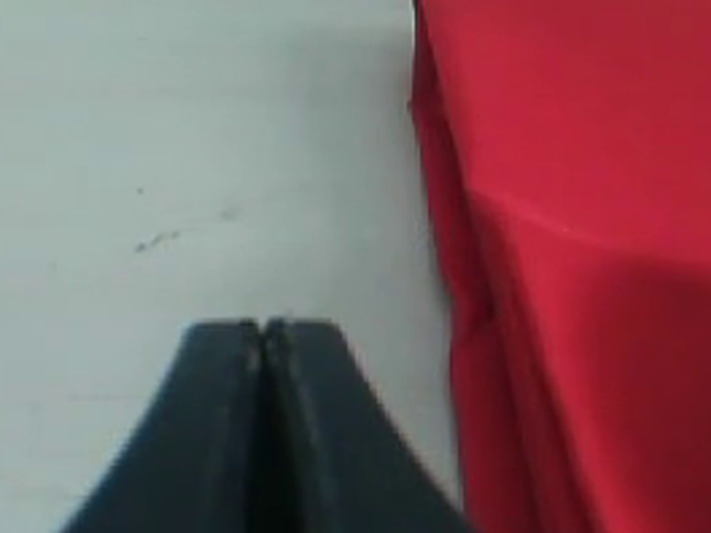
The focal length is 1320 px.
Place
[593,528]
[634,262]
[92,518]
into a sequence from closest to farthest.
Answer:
[92,518] < [593,528] < [634,262]

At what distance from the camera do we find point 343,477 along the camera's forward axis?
91 millimetres

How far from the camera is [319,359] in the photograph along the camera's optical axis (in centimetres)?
10.9

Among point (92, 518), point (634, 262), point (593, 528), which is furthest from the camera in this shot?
point (634, 262)

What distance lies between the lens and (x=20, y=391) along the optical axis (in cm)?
32.4

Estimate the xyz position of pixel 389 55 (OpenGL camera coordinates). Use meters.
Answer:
(0.012, 0.070, -0.439)

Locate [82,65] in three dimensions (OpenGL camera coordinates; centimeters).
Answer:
(-8.9, 6.4, -42.3)

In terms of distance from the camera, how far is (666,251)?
338 mm

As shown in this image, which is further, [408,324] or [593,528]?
[408,324]

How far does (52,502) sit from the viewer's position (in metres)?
0.30

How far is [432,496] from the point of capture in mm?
90

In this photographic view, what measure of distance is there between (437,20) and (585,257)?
9.7 centimetres

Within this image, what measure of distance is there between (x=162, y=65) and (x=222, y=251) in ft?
0.30

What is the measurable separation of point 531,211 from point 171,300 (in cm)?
9.6

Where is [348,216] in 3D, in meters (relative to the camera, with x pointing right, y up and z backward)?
(-0.002, 0.014, -0.378)

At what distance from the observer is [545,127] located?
1.202ft

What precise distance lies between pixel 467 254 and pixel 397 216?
0.03m

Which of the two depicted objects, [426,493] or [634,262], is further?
[634,262]

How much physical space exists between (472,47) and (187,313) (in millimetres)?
115

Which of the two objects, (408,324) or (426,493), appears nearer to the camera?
(426,493)

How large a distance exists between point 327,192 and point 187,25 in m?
0.10

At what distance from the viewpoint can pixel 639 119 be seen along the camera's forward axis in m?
0.37

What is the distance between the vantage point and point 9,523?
298mm
